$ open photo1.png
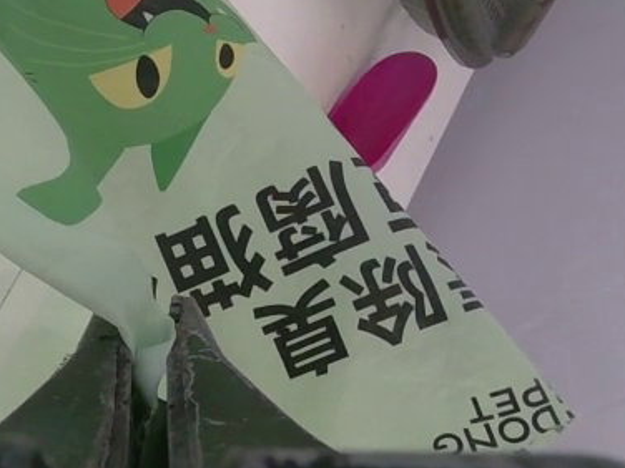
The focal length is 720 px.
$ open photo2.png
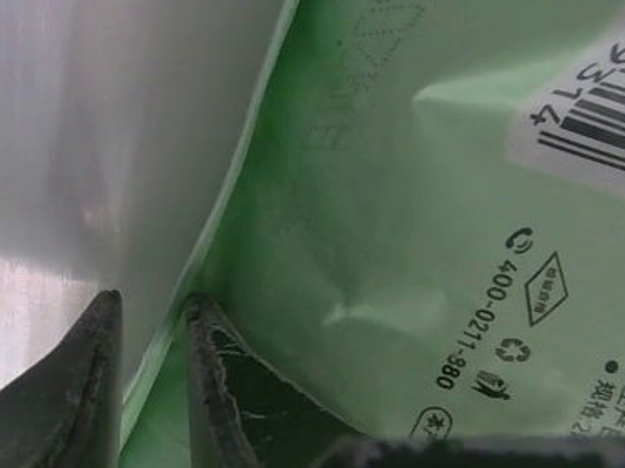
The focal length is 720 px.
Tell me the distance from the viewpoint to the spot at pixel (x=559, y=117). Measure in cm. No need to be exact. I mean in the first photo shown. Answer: ~86 cm
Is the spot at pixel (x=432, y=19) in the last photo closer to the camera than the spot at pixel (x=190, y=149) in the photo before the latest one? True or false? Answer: true
